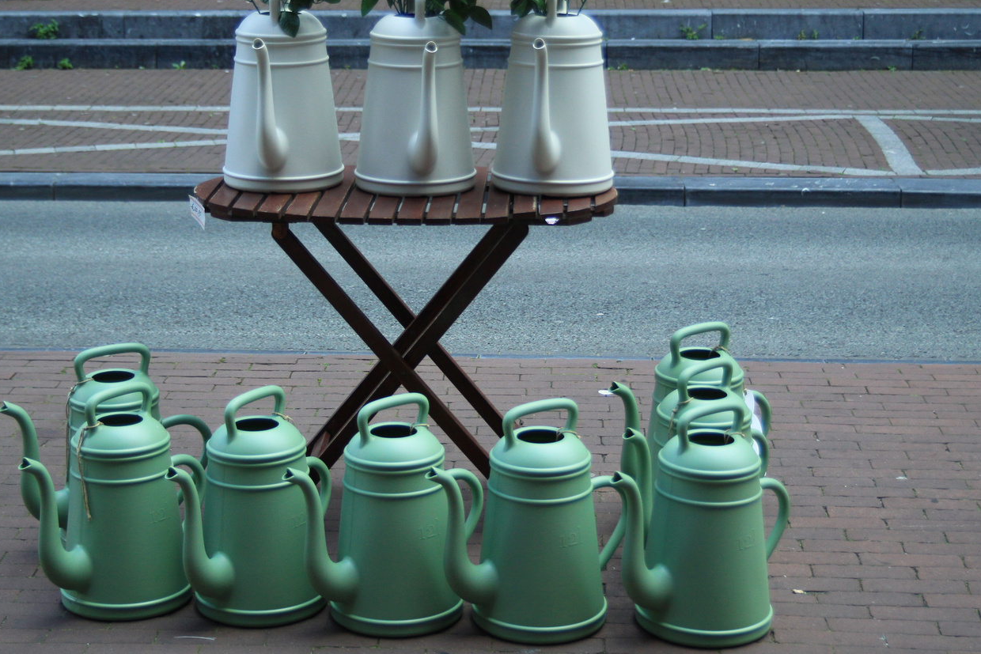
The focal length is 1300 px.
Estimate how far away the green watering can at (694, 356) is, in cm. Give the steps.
Edge pixels: (652, 395), (743, 372)
True size: about 30.1 cm
Size in the image = sqrt((743 - 652)^2 + (395 - 372)^2) = 94 px
Distance from the camera = focal length * true size / size in the image = 1300 * 30.1 / 94 = 416.3 cm
